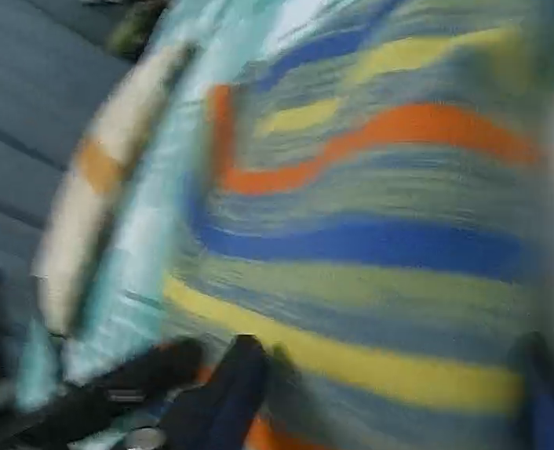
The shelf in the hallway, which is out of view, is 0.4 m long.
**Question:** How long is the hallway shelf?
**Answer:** 0.4 m

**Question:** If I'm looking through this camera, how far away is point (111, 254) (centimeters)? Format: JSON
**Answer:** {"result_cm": 43.3}

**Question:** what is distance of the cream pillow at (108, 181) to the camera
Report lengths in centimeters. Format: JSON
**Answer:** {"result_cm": 50.2}

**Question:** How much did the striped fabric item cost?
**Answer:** I can't tell what it cost, because the photo doesn't show a price.

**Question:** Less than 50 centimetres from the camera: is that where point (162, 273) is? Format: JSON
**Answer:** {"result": true}

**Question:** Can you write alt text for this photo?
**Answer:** A blurry close-up of colourful striped fabric lying on a teal and white cloth, with dark gripper parts at the bottom edge.

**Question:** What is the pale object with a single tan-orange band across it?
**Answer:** It looks like a cream pillow or cushion seen from the side, though the blur makes it hard to be certain.

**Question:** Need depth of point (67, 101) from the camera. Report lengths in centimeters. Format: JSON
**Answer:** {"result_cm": 180.2}

